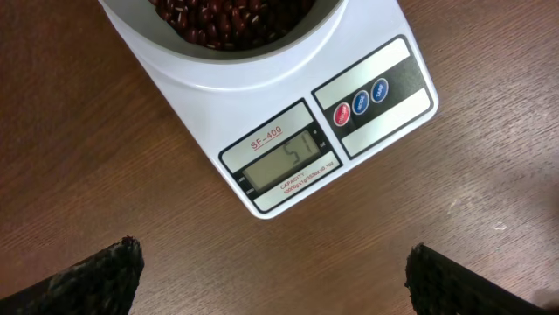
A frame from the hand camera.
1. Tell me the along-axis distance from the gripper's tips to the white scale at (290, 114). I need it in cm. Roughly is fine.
Something like 11cm.
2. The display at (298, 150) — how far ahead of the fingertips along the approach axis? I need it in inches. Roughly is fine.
I'd say 4in.
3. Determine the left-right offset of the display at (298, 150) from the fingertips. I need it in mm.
It's 13mm right.
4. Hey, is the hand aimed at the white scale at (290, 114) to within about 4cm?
Yes.
